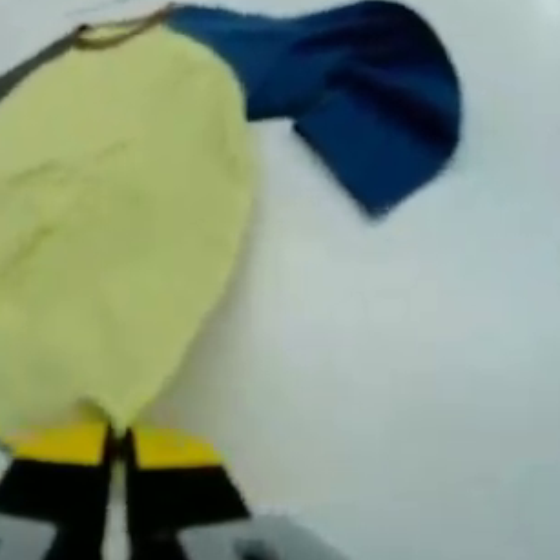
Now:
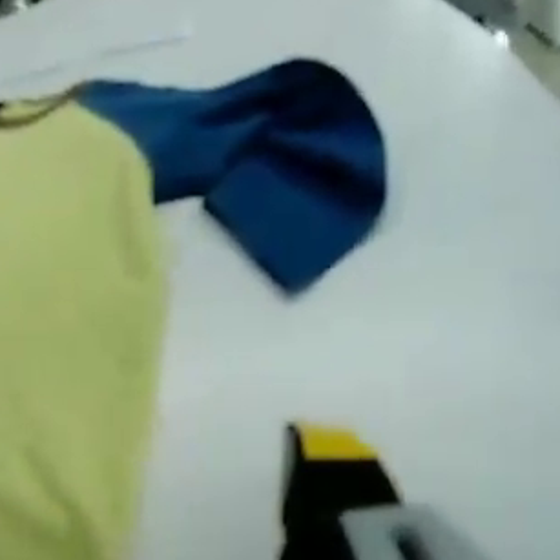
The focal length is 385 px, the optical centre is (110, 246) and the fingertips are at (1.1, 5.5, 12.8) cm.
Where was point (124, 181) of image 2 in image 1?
[219, 98]
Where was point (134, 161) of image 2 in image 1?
[227, 80]
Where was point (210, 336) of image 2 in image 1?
[299, 250]
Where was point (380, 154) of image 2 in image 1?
[455, 95]
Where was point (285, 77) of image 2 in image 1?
[367, 14]
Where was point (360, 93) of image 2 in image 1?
[437, 36]
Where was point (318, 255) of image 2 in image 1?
[398, 184]
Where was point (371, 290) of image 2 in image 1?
[443, 223]
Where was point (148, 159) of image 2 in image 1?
[240, 80]
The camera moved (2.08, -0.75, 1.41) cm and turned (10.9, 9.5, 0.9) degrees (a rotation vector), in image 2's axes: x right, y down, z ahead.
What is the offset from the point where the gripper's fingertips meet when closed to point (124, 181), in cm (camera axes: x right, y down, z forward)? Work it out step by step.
Match in image 1: (219, 98)
Lens distortion: too large to triangulate
Depth by eye: about 26.1 cm
Right of the camera = (x - centre x) * depth / focal length = (124 - 110) * 26.1 / 385 = 0.9 cm
Down from the camera = (y - centre y) * depth / focal length = (181 - 246) * 26.1 / 385 = -4.4 cm
Offset = (right, down, depth) - fingertips = (0.9, -4.4, 26.1) - (1.1, 5.5, 12.8) = (-0.2, -9.9, 13.3) cm
Would closing now pinch that exact spot? no
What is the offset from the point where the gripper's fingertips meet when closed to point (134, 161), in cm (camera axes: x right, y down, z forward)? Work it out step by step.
Match in image 1: (227, 80)
Lens distortion: too large to triangulate
Depth by eye: about 27.3 cm
Right of the camera = (x - centre x) * depth / focal length = (134 - 110) * 27.3 / 385 = 1.7 cm
Down from the camera = (y - centre y) * depth / focal length = (161 - 246) * 27.3 / 385 = -6.0 cm
Offset = (right, down, depth) - fingertips = (1.7, -6.0, 27.3) - (1.1, 5.5, 12.8) = (0.6, -11.5, 14.5) cm
Would closing now pinch that exact spot? no
